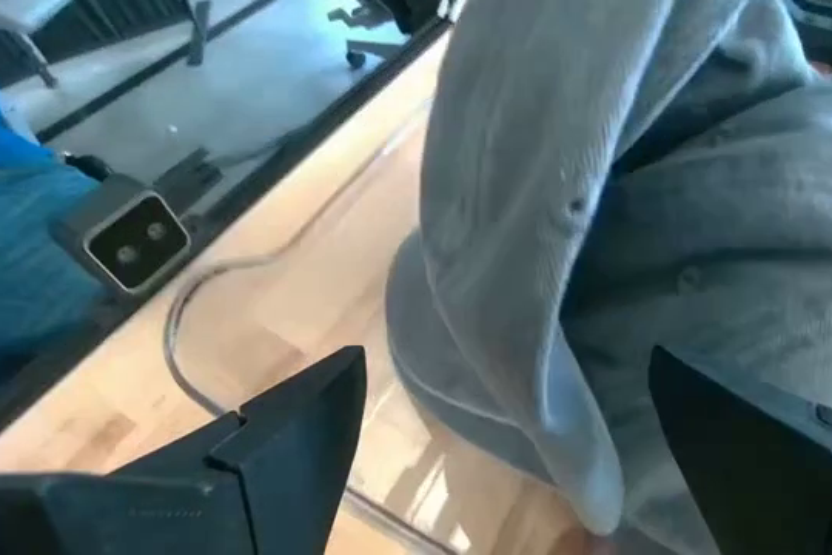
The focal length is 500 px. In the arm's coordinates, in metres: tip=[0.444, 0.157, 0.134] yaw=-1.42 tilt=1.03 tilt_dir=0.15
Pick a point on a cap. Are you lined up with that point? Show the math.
Cap: at (707, 264)
Where the gripper would land if it went straight down: (516, 363)
Offset right in the image: about 0.052 m
Offset up in the image: about 0.030 m
Image right, in the arm's axes = (cos(yaw), sin(yaw)) = (cos(-1.42), sin(-1.42)) = (0.150, -0.989)
Image up, in the arm's axes = (-sin(yaw), cos(yaw)) = (0.989, 0.150)
Move = offset right * image right + offset up * image up = 0.052 * (0.150, -0.989) + 0.030 * (0.989, 0.150) = (0.037, -0.047) m
Target = tip + move = (0.444, 0.157) + (0.037, -0.047) = (0.481, 0.110) m
Distance to move = sqrt(0.037^2 + (-0.047)^2) = 0.060 m
Lined up (within 0.02 m)? 0.060 >= 0.02, so no
